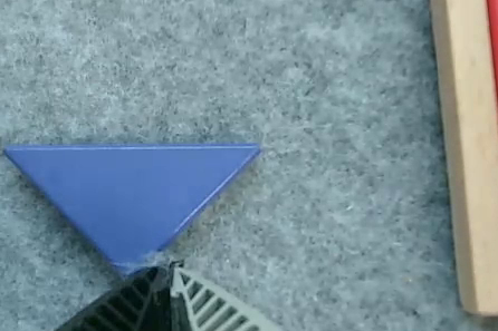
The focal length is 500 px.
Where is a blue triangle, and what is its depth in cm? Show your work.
Location: (131, 188)
Endpoints: (132, 145), (133, 270)
Size in the image = √((133 - 132)² + (270 - 145)²) = 125 px
Real size ≈ 3.0 cm
Distance = focal length × real size / size in the image = 500 × 3.0 / 125 = 12.0 cm
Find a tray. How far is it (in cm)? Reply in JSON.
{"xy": [455, 161], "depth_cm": 11.9}
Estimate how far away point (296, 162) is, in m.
0.126
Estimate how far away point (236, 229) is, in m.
0.126
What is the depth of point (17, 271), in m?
0.128
